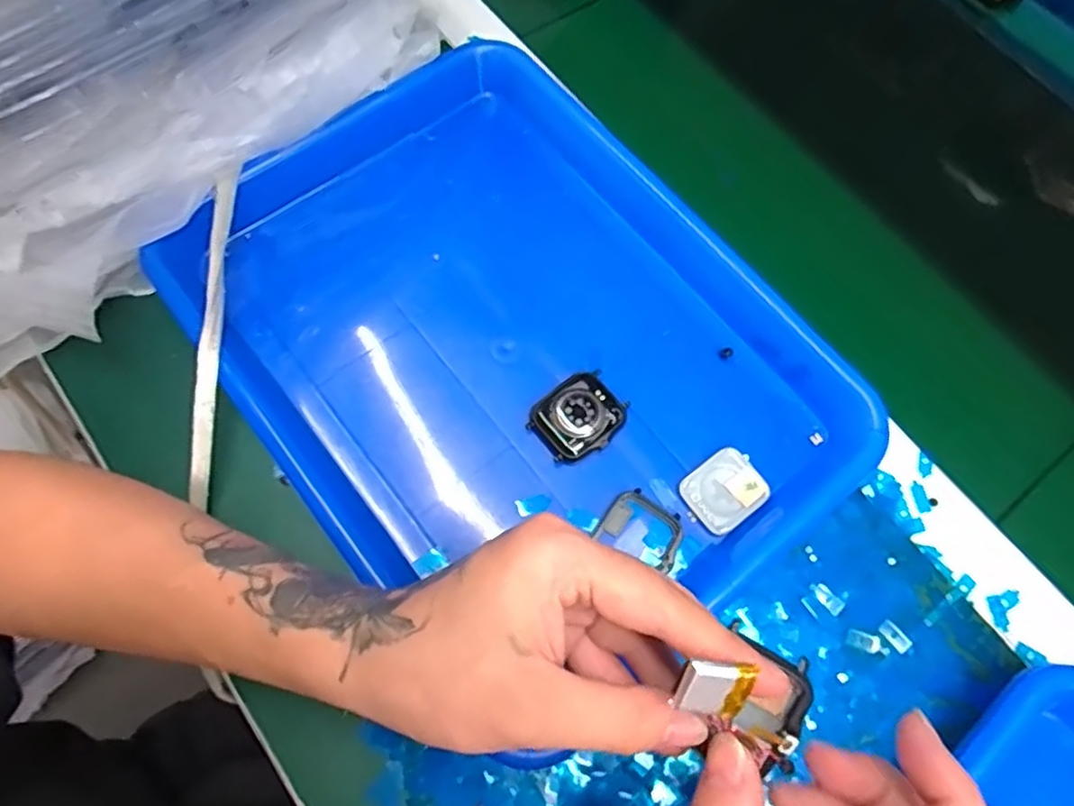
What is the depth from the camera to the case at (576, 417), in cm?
33.2
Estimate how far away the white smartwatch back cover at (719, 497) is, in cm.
32.6
